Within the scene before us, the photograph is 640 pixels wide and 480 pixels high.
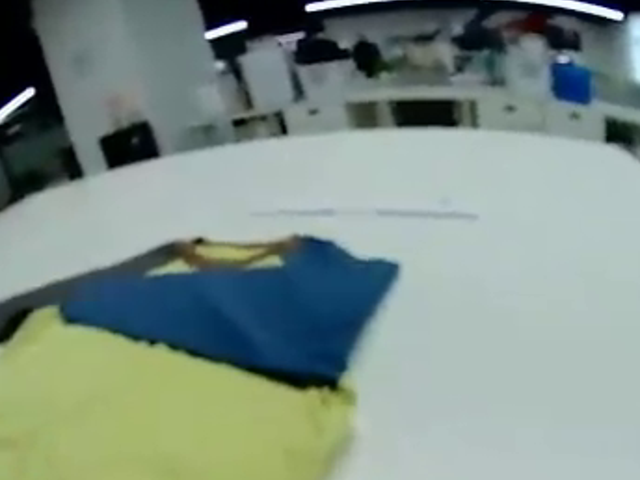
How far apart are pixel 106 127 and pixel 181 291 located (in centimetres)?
292.7

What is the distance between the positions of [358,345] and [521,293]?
0.147 meters

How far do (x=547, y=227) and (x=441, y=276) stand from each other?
0.176m

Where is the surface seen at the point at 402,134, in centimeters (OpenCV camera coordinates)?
(21.2, -26.5, 94.2)

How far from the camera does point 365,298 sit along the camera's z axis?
29.4cm

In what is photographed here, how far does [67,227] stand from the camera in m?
0.705

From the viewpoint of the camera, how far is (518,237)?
37.4 centimetres

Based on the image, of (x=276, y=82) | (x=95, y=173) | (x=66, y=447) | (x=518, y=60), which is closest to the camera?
(x=66, y=447)

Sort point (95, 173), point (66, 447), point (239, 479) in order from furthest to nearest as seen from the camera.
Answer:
point (95, 173) → point (66, 447) → point (239, 479)

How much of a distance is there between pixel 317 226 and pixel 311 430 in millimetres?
295

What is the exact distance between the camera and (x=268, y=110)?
8.186 feet

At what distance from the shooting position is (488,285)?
30.1 centimetres

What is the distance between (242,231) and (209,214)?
0.109 metres

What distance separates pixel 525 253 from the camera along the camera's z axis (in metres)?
0.343

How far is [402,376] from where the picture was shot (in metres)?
0.222

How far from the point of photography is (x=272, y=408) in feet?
0.671

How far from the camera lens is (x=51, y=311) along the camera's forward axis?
1.099 feet

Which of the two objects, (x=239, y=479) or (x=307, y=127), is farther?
(x=307, y=127)

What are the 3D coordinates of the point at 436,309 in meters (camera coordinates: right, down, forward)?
(0.088, 0.048, 0.280)

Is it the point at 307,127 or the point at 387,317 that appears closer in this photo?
the point at 387,317

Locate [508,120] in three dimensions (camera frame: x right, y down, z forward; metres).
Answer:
(1.116, -0.735, 2.030)

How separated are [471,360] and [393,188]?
1.155 feet

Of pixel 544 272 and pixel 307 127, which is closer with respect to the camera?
pixel 544 272
